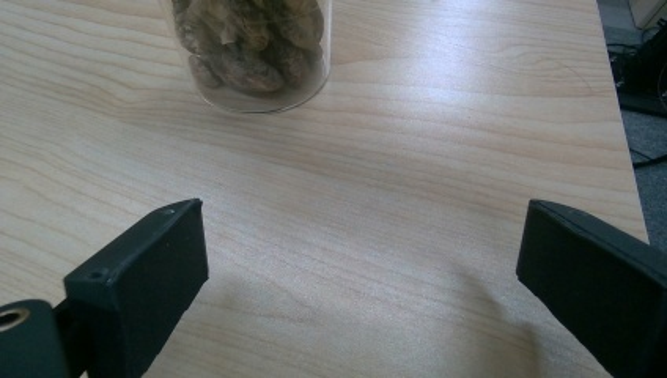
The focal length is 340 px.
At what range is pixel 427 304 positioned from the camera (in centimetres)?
10.4

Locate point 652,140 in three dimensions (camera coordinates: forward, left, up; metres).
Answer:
(0.962, -0.904, 0.135)

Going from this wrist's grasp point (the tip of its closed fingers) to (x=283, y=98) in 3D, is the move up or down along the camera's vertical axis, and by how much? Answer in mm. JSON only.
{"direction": "up", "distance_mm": 44}

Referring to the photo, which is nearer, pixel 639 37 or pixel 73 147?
pixel 73 147

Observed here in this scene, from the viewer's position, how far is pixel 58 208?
0.12 metres

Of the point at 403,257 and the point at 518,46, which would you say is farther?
the point at 518,46

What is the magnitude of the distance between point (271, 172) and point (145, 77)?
0.266ft

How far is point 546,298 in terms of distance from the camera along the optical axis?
0.08 metres

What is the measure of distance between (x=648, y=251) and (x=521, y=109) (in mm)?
102

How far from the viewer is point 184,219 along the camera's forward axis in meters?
0.07

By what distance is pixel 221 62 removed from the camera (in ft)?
0.41

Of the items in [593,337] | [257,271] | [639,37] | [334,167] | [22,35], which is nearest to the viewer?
[593,337]

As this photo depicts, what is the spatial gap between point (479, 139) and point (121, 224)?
0.14m

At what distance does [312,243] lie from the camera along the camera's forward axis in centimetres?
11.4

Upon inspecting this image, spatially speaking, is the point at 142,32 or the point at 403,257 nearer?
the point at 403,257

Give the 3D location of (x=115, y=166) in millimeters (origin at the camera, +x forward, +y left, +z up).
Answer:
(128, 82, 8)

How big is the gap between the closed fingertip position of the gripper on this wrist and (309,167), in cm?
3.0

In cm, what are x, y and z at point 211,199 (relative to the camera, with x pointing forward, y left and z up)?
(12.2, 4.3, -0.4)

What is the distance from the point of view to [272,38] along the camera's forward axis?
0.395 feet

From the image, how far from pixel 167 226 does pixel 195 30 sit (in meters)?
0.08

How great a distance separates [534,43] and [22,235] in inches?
9.35

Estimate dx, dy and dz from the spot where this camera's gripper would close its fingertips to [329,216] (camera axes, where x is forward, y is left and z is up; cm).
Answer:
(0.7, 1.0, -0.3)

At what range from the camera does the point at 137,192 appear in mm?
122

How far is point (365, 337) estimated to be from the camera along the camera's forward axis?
0.323ft

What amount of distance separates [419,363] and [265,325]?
4.5 cm

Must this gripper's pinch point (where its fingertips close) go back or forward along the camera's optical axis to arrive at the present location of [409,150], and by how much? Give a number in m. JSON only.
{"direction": "forward", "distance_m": 0.024}

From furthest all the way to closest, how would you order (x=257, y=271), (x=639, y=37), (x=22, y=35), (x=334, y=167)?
(x=639, y=37) → (x=22, y=35) → (x=334, y=167) → (x=257, y=271)
